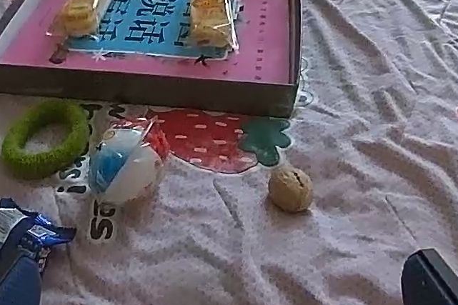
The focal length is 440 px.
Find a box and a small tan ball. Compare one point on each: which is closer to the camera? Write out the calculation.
Box: pixel (269, 58), depth ≈ 40.7 cm
Small tan ball: pixel (289, 188), depth ≈ 29.3 cm
Comparison: 29.3 < 40.7
Closer: small tan ball
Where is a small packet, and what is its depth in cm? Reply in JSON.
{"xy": [78, 20], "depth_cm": 41.4}
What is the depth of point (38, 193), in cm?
30.2
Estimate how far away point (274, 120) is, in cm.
36.6
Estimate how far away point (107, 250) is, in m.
0.274
